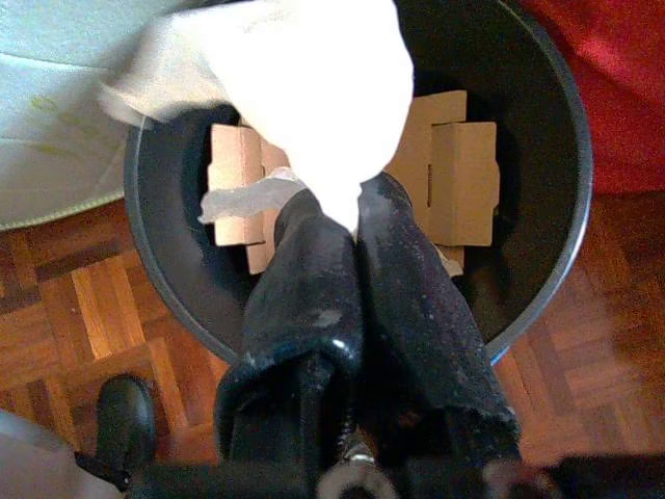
1. Measure pixel <494, 155> to the black waste bin at <561, 250>, straight line. Answer in centimetres. Roughly is fine.
11 centimetres
2. Compare the depth of pixel <20, 236> and the black waste bin at <561, 250>. Which is farther?
pixel <20, 236>
3. Which is closer to the camera if you compare pixel <494, 155> and pixel <567, 238>?
pixel <567, 238>
4. What's the distance from my viewpoint to pixel <67, 292> in centimetres? Roughly is fine.
59 centimetres
5. Using depth, how far is pixel <89, 400> from pixel <67, 292> in centimetres? Roughly is fine.
15 centimetres
6. From the camera, how far is pixel <89, 400> in centimetres? Roughly is fine.
58 centimetres
7. Compute the depth of pixel <33, 341> in camera coordinates. Answer in centimetres. Roughly is fine.
59 centimetres
